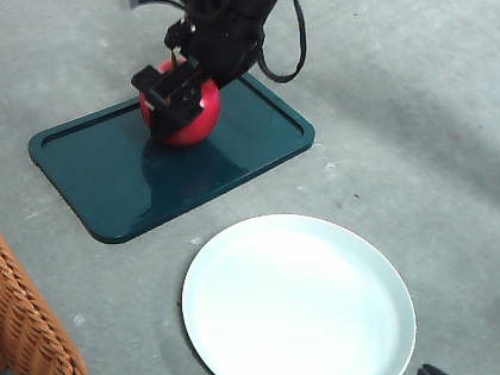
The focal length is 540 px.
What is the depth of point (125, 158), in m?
0.541
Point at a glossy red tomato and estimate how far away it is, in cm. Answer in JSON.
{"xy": [200, 127], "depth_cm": 52.9}
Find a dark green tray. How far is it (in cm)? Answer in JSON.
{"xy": [126, 183], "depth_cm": 52.0}
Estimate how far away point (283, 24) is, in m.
0.726
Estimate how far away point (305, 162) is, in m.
0.563
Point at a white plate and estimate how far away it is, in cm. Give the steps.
Location: (300, 318)
Endpoints: (193, 262), (405, 368)
Apparent size = √((405 - 193)² + (368 - 262)²) = 237 px
Physical size ≈ 18.6 cm
Depth = focal length · physical size / apparent size = 540 · 18.6 / 237 = 42.4 cm
